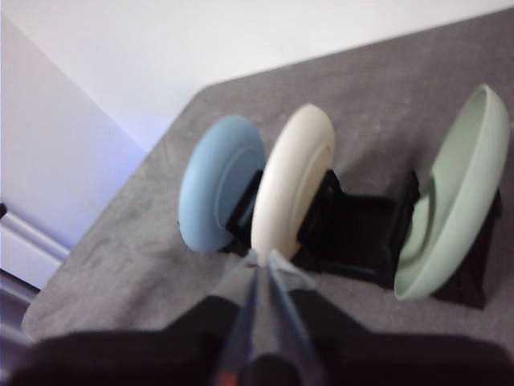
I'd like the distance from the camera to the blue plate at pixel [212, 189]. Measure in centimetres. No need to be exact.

45 cm or so.

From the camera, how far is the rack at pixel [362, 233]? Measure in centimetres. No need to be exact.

I'd say 46 cm.

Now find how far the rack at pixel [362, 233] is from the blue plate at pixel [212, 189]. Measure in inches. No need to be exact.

Somewhere around 8 in.

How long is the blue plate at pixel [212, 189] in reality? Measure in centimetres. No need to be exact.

Probably 19 cm.

